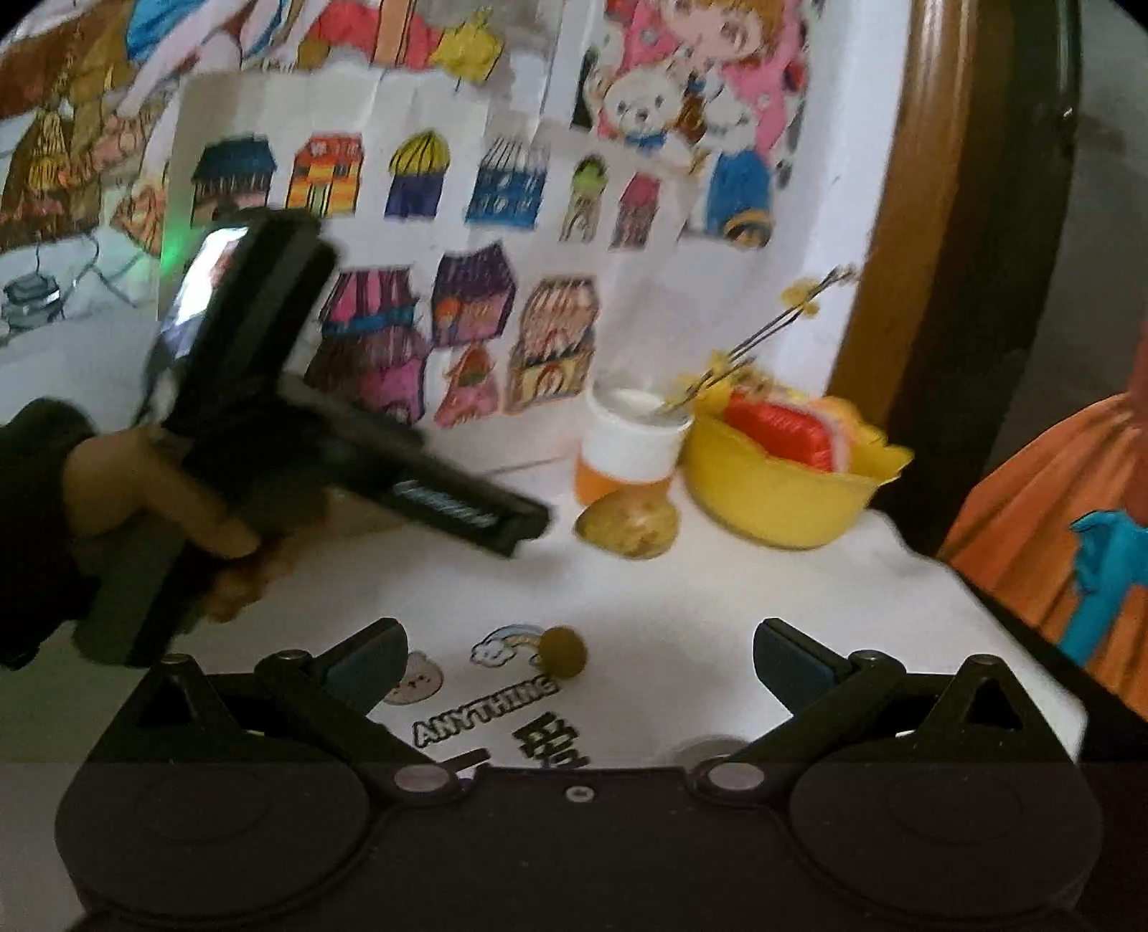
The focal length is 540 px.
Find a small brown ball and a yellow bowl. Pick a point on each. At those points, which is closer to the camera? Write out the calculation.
Small brown ball: at (560, 645), depth ≈ 28.8 cm
Yellow bowl: at (783, 502), depth ≈ 39.6 cm
Comparison: 28.8 < 39.6
Closer: small brown ball
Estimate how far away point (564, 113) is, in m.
0.285
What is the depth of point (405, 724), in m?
0.244
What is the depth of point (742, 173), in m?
0.396
